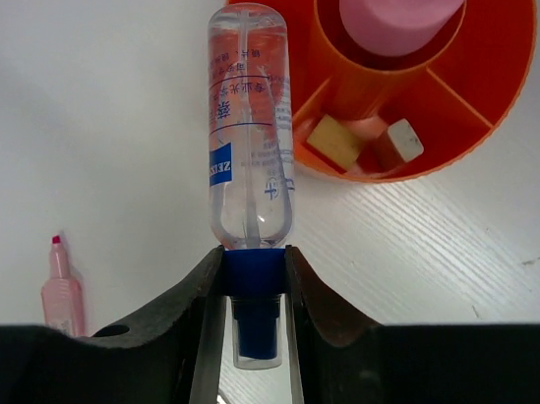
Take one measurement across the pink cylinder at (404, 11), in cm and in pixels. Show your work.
Physical size ≈ 4.1 cm
Edge pixels: (339, 11), (455, 11)
Size in pixels = 455 - 339 = 116 px
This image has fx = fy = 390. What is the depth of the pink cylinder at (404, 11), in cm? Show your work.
Distance = focal length × physical size / size in pixels = 390 × 4.1 / 116 = 13.8 cm
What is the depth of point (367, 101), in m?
0.203
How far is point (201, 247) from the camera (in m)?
0.285
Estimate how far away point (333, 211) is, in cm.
27.9
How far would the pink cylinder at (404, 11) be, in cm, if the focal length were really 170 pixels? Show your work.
Distance = focal length × physical size / size in pixels = 170 × 4.1 / 116 = 6.0 cm
